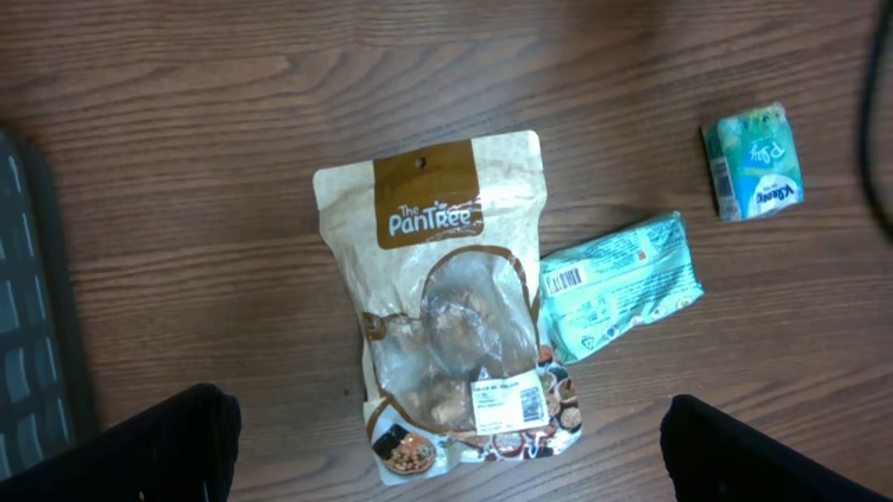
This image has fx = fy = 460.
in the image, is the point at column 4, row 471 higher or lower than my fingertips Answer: lower
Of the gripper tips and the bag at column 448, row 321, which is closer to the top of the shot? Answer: the bag at column 448, row 321
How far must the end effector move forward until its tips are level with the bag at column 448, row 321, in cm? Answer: about 17.9cm
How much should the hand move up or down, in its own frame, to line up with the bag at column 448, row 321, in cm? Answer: 10.1cm down
